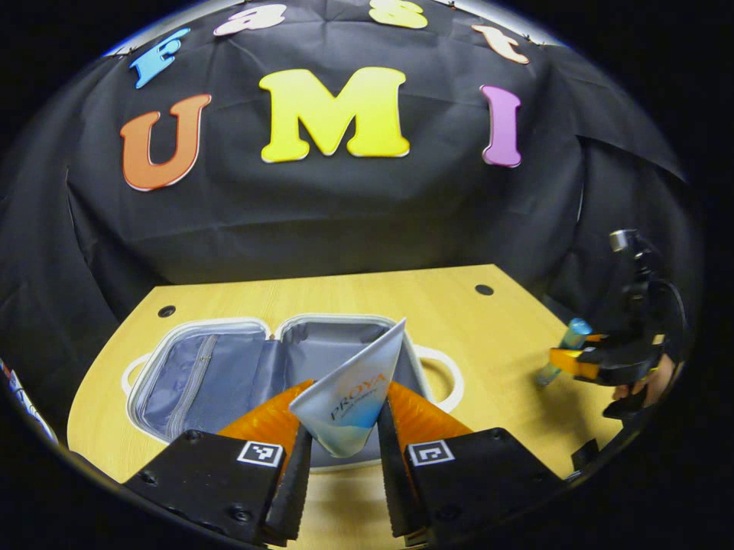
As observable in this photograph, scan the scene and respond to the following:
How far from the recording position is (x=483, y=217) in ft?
1.941

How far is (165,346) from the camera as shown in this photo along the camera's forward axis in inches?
11.04

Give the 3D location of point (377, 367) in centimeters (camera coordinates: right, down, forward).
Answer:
(0.5, 4.5, 9.6)

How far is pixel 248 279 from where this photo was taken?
572 millimetres

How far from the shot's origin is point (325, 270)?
59.9 centimetres

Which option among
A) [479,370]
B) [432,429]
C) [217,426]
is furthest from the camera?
[479,370]

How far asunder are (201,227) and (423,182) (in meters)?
0.541

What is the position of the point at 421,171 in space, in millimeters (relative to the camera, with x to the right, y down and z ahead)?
(129, -270, 503)

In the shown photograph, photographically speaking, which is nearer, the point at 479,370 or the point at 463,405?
the point at 463,405

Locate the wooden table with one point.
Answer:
(336, 301)

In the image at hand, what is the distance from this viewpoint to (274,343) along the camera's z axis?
315mm

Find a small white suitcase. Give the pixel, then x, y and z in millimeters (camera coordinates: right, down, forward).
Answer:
(208,370), at (-233, 161, 277)

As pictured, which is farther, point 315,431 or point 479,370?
point 479,370

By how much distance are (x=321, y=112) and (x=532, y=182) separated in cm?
60.5

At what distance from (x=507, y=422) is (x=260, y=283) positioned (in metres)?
0.622

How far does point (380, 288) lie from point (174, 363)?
1.519 ft

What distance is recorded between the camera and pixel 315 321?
377 millimetres

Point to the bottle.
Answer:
(576, 331)

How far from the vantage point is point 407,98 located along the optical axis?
40.1 cm

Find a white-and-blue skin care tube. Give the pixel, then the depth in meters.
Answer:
(352, 397), 0.091 meters

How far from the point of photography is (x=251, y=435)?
71 millimetres
